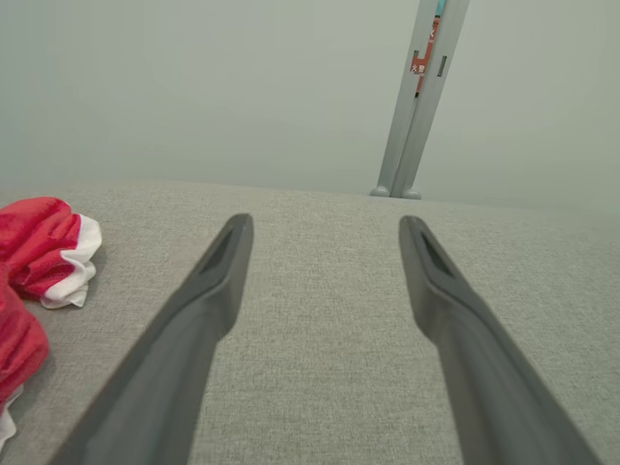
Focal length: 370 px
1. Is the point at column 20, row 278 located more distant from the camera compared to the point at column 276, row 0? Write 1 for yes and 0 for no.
0
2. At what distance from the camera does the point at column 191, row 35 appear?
About 0.576 m
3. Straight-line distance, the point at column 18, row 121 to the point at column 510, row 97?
About 0.892 m
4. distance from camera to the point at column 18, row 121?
About 0.641 m
